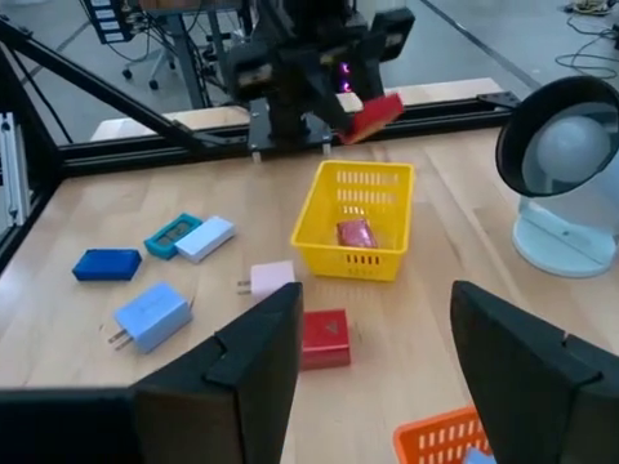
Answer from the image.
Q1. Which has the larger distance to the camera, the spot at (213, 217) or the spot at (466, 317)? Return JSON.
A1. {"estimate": "spot at (213, 217)"}

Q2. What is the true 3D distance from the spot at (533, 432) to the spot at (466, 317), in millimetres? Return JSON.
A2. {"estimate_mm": 29}

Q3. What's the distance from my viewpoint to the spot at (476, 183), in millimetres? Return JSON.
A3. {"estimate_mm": 540}

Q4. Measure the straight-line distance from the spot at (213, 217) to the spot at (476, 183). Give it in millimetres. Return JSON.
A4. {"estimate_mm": 342}

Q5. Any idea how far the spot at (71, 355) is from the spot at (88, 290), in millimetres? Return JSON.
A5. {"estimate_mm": 83}

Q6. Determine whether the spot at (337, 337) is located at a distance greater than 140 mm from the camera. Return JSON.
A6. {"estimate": true}

